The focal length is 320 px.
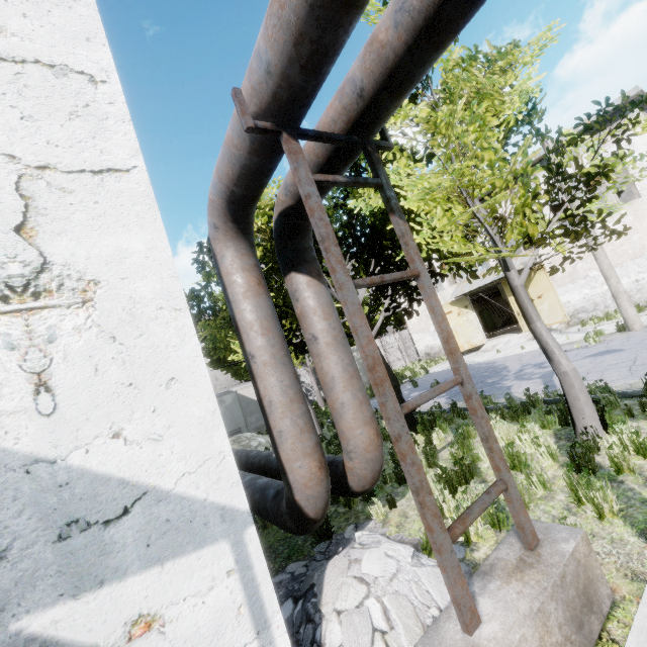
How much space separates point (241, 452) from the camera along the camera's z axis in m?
9.23

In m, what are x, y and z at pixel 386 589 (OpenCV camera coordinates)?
(0.65, 2.76, 3.35)

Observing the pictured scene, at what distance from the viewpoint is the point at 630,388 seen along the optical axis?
721 cm

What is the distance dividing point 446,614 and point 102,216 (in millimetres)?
4491

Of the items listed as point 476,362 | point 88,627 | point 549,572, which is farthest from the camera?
point 476,362

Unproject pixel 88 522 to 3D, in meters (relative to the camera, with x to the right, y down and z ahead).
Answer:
(-1.72, 1.45, 2.37)

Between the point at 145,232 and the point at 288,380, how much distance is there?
87.4 inches

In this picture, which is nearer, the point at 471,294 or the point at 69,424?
the point at 69,424

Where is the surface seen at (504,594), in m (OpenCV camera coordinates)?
(1.41, 2.10, 2.51)

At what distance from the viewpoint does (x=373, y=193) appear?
23.8 ft

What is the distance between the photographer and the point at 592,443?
516 cm

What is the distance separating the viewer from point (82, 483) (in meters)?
2.41

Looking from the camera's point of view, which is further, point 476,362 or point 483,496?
point 476,362

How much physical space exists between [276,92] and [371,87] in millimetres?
933

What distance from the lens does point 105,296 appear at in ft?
9.37

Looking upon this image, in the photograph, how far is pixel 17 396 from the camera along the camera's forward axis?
2.38 metres

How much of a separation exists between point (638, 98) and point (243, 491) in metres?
24.3

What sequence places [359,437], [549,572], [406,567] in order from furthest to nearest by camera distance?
[359,437] > [406,567] > [549,572]

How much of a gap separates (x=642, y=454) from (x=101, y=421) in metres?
6.61

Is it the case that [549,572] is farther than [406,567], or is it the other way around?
[406,567]

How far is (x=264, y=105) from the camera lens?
268cm

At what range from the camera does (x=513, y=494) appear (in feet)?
9.59

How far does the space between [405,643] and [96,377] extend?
3.62 m
